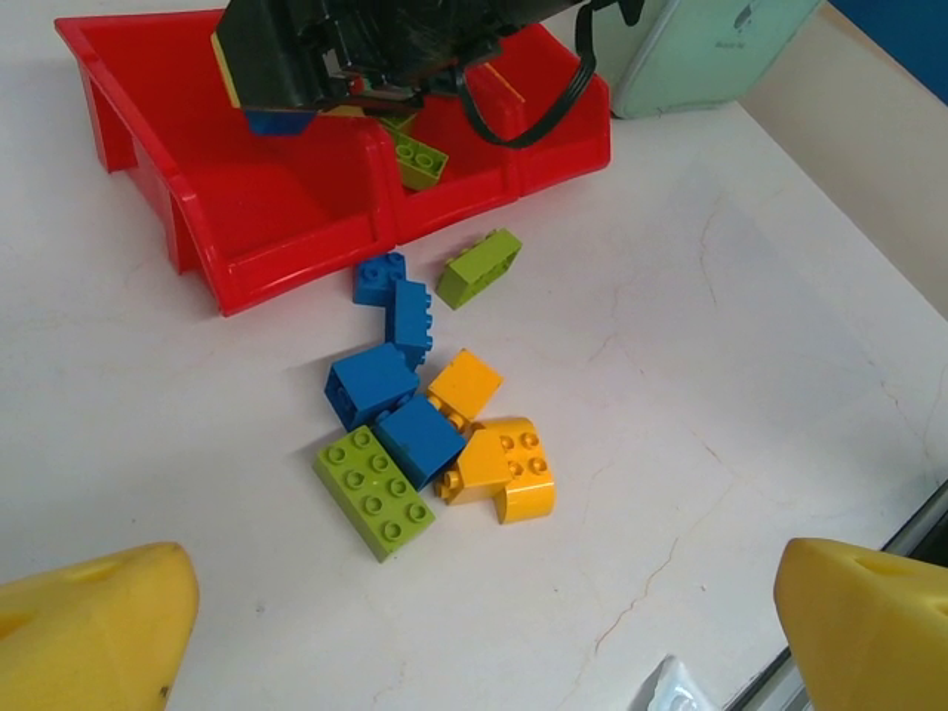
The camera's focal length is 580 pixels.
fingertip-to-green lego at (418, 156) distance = 39.1cm
